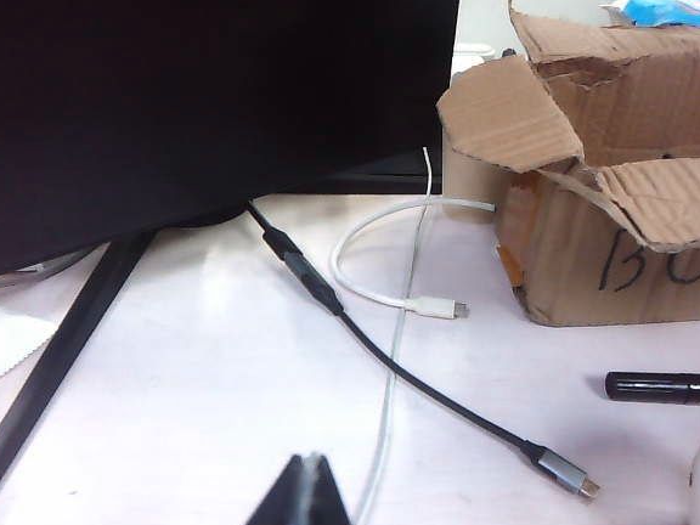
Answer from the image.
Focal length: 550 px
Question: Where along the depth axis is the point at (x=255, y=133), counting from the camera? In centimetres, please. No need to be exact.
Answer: 35

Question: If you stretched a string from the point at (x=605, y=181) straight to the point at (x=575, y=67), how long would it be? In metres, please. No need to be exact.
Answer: 0.12

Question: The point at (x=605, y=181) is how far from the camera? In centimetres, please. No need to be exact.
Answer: 25

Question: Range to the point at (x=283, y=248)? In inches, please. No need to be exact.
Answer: 15

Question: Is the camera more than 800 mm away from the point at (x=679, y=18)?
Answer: No.

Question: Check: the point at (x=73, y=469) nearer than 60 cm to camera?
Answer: Yes.

